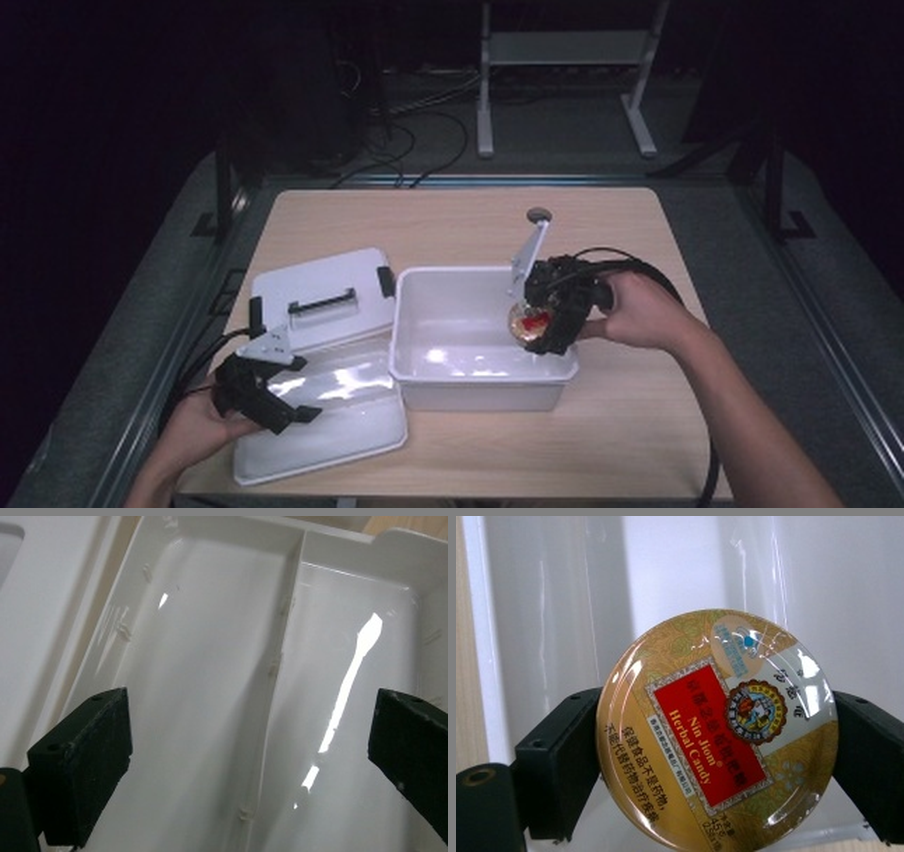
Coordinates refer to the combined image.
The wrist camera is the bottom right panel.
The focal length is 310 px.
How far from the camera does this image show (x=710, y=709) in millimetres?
81

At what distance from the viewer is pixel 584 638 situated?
0.233 m

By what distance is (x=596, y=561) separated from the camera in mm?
235

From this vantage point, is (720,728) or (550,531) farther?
(550,531)

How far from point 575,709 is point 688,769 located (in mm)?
35

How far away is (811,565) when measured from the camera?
0.818ft

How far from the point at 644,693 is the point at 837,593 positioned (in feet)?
0.769

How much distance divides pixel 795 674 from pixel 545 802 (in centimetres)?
6.9

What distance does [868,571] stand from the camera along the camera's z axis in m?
0.254

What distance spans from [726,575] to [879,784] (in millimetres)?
204

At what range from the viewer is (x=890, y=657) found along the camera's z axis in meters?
0.255

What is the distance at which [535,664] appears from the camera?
0.753 ft

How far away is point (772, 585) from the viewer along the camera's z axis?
0.809 feet

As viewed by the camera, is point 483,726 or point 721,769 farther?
point 483,726

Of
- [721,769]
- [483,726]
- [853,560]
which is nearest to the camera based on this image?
[721,769]

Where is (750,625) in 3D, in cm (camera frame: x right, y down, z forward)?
(1.9, -1.6, 8.2)

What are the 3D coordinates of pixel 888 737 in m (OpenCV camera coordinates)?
(0.048, 0.013, 0.070)

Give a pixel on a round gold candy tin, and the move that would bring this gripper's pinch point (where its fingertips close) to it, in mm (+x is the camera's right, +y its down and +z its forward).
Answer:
[718,726], offset (1, 5, -32)
